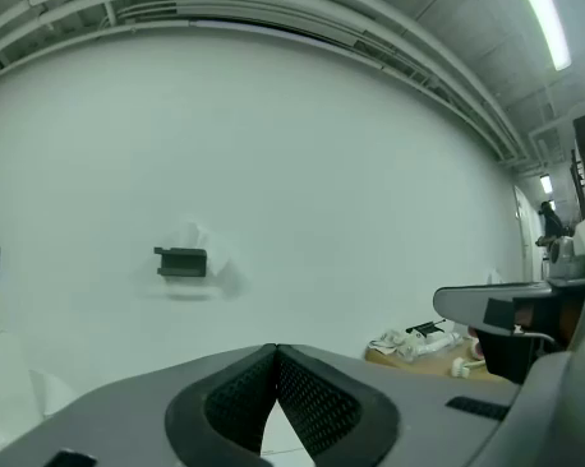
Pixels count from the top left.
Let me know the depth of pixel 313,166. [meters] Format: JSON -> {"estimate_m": 0.904}
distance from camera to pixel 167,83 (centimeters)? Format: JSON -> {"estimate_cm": 74.0}
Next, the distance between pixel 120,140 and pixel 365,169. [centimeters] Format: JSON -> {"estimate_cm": 120.6}
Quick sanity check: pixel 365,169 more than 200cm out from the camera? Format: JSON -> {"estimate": false}
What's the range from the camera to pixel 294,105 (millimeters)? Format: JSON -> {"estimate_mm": 949}
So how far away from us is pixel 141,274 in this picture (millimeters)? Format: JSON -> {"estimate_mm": 575}
